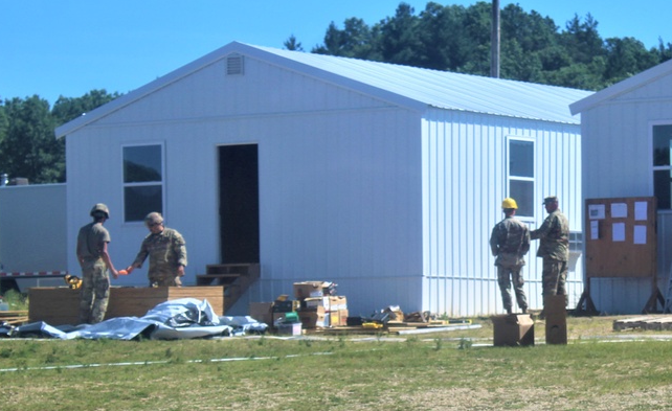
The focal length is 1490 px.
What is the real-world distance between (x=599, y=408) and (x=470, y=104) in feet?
46.7

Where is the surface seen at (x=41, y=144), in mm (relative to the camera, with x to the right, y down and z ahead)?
(-15505, -3187, 79327)

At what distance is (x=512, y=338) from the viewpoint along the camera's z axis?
17.2 meters

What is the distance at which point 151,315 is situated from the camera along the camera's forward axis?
67.0ft

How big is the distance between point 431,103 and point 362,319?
4.04m

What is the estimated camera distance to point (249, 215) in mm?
27174

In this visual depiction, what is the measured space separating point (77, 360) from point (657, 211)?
35.0 ft

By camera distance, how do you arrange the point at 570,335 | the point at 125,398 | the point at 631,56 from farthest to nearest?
the point at 631,56 > the point at 570,335 > the point at 125,398

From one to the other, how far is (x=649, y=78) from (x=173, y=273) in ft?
27.6

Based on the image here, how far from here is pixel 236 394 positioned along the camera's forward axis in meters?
14.1

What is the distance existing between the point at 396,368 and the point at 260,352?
9.26 feet

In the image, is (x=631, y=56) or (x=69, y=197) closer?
(x=69, y=197)

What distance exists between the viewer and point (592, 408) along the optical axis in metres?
12.4

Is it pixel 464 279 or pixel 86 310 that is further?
pixel 464 279

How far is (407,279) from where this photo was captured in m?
24.4

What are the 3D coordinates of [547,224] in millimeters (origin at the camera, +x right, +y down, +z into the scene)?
(2916, 258, 20368)

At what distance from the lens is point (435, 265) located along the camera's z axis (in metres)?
24.6

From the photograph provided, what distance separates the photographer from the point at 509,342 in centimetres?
1720

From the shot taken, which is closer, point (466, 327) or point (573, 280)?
point (466, 327)

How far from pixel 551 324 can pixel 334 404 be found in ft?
15.1

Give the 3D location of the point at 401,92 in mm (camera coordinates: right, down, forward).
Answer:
(1098, -1896, 24989)

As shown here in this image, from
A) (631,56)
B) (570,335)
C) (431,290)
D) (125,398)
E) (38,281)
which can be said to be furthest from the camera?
(631,56)

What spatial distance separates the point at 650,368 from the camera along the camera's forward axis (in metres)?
14.5
